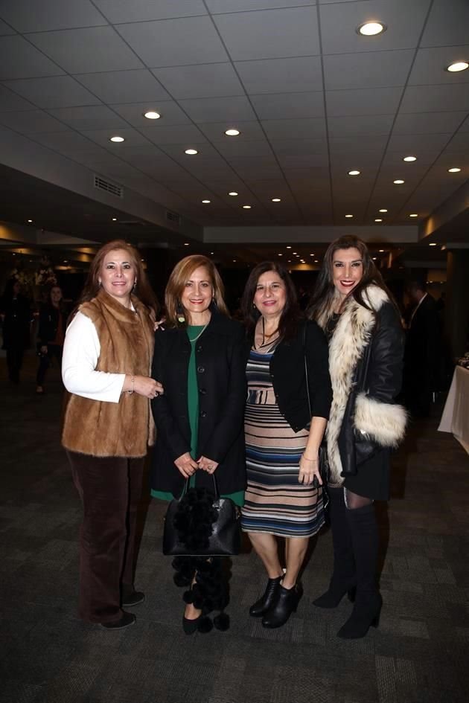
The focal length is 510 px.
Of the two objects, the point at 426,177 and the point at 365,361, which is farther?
the point at 426,177

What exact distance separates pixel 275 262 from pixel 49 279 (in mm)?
9077

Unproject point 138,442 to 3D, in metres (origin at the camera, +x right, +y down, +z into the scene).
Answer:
(-0.44, 0.41, 2.31)

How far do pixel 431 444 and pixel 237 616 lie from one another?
3982 mm

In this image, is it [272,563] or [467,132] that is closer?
[272,563]

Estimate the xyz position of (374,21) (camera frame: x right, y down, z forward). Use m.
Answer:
(0.94, -2.22, 3.43)

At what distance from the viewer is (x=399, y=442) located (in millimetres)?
2244

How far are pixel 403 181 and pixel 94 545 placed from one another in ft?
25.3

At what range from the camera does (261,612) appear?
2.51 meters

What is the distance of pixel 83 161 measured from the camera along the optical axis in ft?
24.0

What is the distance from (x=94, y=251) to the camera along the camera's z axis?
66.6 ft

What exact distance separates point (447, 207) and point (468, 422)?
18.3 feet

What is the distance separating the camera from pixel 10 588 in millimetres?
2721

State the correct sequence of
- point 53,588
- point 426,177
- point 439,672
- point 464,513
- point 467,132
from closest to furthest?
1. point 439,672
2. point 53,588
3. point 464,513
4. point 467,132
5. point 426,177

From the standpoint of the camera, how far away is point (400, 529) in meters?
3.60

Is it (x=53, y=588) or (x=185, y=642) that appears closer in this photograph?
(x=185, y=642)

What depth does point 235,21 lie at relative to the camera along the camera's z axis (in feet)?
11.3

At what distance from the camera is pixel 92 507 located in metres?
2.28

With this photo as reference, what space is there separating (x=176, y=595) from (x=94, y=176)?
692cm

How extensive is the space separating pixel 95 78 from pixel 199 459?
3791 mm

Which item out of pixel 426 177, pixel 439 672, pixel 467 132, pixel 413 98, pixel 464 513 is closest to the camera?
pixel 439 672

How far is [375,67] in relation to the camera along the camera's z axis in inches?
163

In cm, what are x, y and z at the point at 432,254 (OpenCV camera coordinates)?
(632, -309, 1631)
